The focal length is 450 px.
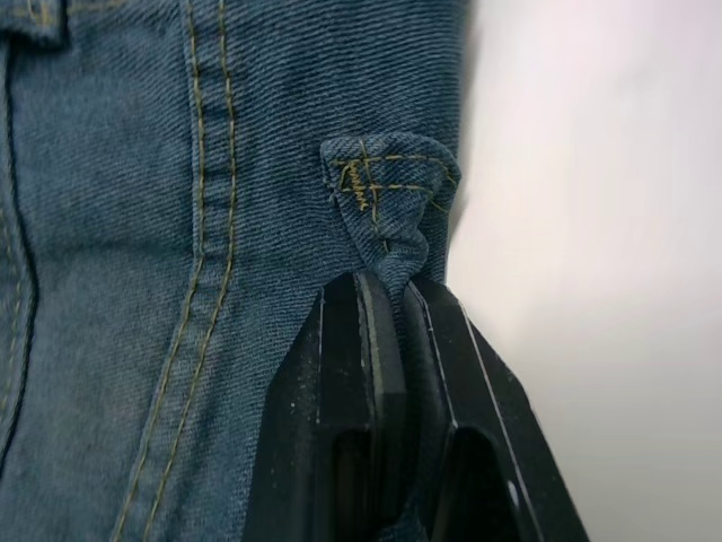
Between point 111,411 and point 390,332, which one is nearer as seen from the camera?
point 390,332

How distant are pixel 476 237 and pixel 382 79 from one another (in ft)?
0.143

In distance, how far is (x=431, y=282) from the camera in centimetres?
8.8

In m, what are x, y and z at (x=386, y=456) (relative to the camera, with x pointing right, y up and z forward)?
(0.004, -0.026, 0.062)

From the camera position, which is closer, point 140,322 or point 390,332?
point 390,332

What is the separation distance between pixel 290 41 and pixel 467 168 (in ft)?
0.170

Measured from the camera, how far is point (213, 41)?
8.7 centimetres

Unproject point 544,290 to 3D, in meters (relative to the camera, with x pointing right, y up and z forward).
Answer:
(0.043, -0.005, 0.103)

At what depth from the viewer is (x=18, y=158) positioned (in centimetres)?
10.7

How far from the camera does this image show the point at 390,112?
0.090 metres

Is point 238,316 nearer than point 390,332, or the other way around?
point 390,332

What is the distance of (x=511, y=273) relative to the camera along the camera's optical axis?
0.105 metres

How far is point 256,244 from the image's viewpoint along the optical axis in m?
0.098

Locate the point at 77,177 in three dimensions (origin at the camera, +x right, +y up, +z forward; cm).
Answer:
(-6.4, 2.1, 10.1)

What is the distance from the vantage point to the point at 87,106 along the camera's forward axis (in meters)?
0.101

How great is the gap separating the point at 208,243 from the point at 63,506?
73 mm

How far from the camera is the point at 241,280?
99 mm

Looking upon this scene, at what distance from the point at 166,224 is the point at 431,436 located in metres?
0.074

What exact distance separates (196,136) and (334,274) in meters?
0.041

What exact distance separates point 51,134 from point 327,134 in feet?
0.221

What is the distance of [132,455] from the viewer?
3.99 inches
